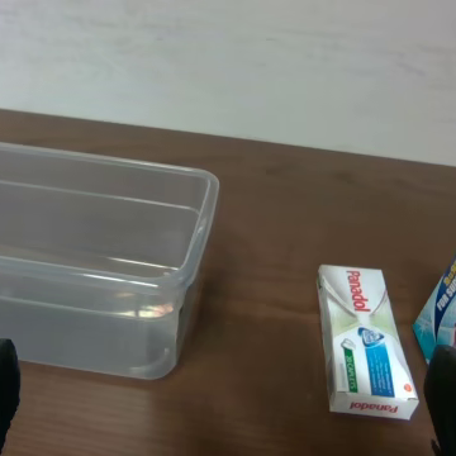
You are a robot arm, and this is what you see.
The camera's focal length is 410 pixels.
Q1. Hey, how wide's the white box? Tell me briefly.
A1. Around 5.0 centimetres across.

Q2. distance from camera to the white box? Tell me briefly.
A2. 25.6 centimetres.

